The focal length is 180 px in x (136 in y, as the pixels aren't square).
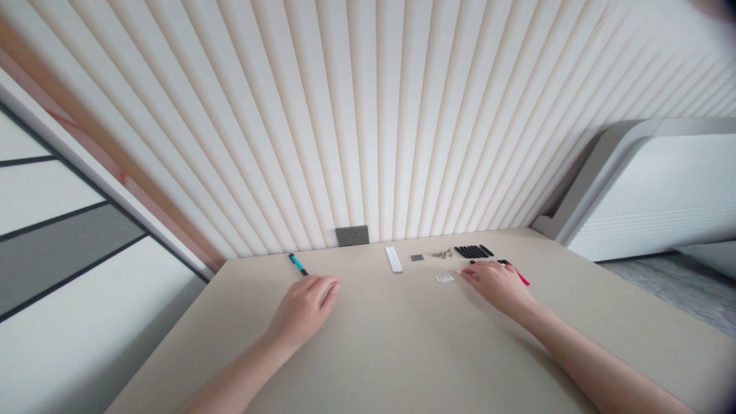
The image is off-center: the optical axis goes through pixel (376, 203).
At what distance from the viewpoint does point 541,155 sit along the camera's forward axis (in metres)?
0.444

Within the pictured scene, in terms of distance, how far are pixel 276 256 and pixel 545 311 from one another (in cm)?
57.8

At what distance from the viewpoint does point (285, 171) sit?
36.8cm

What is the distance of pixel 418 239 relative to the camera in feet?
1.819

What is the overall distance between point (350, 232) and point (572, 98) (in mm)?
610

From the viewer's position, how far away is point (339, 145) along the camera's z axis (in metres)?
0.925

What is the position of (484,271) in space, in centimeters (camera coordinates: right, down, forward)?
(20.6, 17.2, 34.9)

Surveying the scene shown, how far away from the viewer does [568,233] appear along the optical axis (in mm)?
534

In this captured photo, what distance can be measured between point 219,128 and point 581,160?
0.817 m

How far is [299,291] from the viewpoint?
0.940 ft

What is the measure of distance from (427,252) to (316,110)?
2.934 feet

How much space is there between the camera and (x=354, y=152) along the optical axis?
3.115ft

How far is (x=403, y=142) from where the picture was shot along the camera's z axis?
89.6cm

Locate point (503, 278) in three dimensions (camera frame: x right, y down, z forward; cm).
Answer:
(22.9, 18.1, 33.0)

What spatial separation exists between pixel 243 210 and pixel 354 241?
0.957 feet

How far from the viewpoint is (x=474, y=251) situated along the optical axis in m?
0.499

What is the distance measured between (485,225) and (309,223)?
536 mm

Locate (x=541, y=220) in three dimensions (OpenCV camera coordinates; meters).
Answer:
(0.539, 0.071, 0.597)
